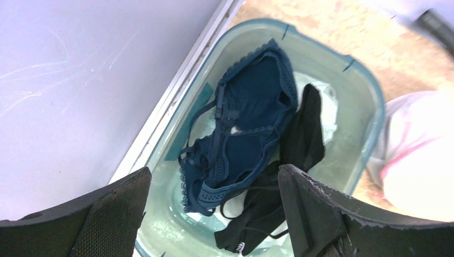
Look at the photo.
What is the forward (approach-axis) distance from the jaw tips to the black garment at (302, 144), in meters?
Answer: ~0.088 meters
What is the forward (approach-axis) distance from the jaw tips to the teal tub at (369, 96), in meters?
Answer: ~0.163 meters
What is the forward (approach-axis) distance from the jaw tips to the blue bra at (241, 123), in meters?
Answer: ~0.167 meters
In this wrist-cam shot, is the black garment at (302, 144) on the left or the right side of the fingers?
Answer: right
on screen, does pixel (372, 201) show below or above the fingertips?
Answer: below
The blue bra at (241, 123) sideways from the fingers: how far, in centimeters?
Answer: right by 2.4 centimeters
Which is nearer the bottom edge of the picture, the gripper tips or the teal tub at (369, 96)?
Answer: the gripper tips
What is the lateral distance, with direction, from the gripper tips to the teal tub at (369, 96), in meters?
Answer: right by 0.198 meters
